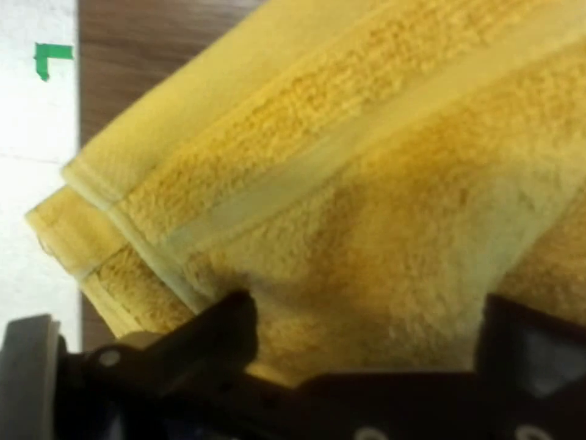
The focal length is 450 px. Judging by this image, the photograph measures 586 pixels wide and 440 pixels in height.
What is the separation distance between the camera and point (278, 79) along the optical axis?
0.119 metres

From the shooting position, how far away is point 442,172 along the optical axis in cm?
12.5

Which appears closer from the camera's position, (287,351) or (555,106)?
(555,106)

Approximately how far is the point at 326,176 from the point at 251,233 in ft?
0.089

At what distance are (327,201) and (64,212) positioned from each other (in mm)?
81

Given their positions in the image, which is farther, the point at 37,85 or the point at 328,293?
the point at 37,85

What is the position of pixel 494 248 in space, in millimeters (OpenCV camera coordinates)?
(56, 8, 129)

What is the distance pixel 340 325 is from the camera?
139 millimetres

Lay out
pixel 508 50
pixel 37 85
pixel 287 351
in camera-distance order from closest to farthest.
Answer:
pixel 508 50 < pixel 287 351 < pixel 37 85

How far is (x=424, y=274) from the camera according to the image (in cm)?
13.1

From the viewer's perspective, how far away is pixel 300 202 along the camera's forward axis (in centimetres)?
12.8

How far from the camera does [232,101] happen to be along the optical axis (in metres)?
0.122

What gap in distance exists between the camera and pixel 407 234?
13.0 cm

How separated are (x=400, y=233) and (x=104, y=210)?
0.088m

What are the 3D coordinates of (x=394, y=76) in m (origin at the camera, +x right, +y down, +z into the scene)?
(0.026, -0.038, 0.118)

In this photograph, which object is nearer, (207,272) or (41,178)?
(207,272)

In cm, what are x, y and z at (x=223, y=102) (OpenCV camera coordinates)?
(-2.0, -3.3, 12.4)

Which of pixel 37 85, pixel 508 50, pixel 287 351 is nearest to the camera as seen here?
pixel 508 50

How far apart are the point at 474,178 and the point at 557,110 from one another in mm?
26

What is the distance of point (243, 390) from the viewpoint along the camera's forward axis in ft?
0.271

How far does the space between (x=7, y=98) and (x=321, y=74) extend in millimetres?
933

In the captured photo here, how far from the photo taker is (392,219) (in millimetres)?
131

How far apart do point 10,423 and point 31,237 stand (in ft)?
3.168
